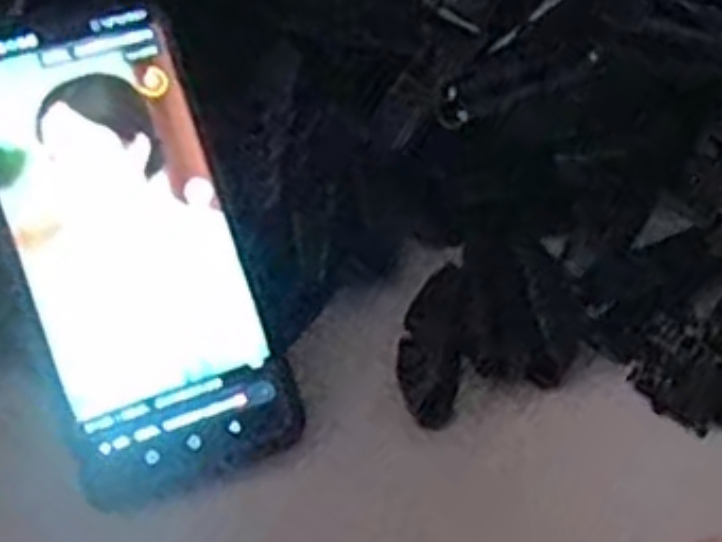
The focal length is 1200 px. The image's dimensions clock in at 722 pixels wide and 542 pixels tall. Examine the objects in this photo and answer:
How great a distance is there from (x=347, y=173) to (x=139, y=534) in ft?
0.522

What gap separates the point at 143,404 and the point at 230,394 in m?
0.031

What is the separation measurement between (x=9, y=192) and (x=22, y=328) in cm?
4.7

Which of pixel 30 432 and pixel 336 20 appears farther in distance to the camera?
pixel 336 20

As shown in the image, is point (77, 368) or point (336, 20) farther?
point (336, 20)

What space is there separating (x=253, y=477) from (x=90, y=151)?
12.8 cm

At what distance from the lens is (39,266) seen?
42.0 cm

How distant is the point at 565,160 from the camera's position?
0.489 meters

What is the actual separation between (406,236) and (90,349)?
131 mm

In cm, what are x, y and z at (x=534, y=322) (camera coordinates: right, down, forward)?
(6.8, 2.0, 46.8)

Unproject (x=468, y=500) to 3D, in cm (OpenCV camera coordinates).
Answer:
(3.9, 8.4, 43.8)

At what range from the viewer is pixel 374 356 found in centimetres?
45.5

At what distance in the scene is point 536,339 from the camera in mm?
465

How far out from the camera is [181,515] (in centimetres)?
41.9

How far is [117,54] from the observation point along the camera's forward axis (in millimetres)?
431

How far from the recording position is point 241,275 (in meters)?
0.438

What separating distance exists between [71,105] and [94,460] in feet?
0.404

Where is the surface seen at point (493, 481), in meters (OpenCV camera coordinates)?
(0.049, 0.078, 0.441)

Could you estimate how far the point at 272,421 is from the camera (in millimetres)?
434

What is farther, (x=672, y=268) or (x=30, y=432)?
(x=672, y=268)

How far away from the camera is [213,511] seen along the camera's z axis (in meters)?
0.422
